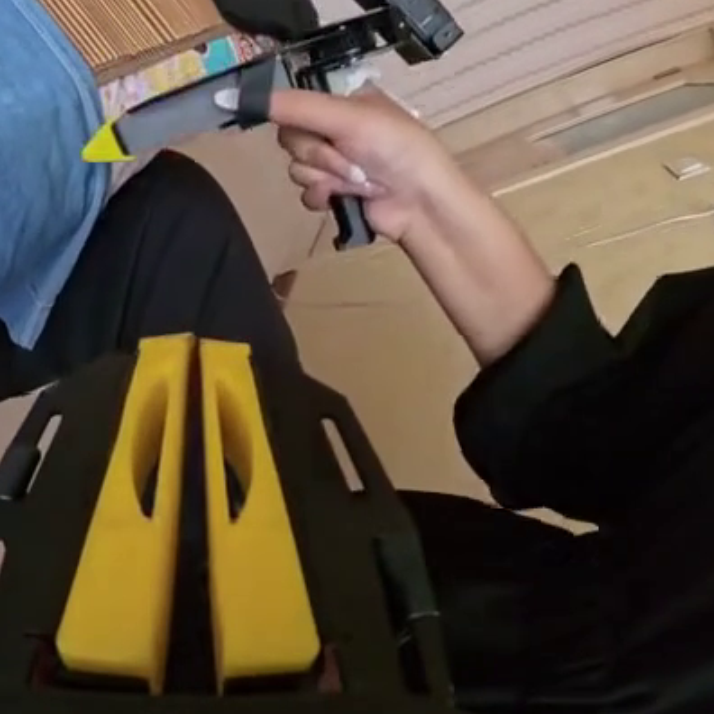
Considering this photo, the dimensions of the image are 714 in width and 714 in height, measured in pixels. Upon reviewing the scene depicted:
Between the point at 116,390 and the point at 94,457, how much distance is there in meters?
0.019

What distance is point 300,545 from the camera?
77 millimetres

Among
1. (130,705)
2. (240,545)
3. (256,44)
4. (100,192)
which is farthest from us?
(256,44)

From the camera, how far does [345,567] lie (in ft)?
0.249

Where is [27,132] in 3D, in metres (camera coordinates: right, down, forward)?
(-0.165, -0.121, 0.212)

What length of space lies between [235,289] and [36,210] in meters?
0.171

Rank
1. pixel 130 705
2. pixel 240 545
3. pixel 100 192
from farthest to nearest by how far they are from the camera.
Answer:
pixel 100 192 > pixel 240 545 > pixel 130 705

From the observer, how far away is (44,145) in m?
0.227

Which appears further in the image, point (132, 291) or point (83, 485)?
point (132, 291)

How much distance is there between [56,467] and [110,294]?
0.986 ft

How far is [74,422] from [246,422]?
3.3 cm

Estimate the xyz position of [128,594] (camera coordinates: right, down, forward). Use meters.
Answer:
(-0.030, 0.034, 0.063)

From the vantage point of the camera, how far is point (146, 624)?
0.060 metres

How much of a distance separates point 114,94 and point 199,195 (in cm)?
10.9

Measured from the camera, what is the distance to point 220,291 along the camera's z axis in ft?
1.230

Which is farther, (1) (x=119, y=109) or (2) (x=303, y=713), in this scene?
(1) (x=119, y=109)

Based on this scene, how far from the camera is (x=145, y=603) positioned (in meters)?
0.062

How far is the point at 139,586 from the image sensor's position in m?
0.064

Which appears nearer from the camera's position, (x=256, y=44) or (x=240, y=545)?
(x=240, y=545)

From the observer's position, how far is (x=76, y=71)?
24.3 centimetres

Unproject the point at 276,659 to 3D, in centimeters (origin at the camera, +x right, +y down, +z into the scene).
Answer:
(-0.9, 4.0, 6.1)

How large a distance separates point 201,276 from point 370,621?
0.335 meters

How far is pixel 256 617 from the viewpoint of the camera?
65 mm
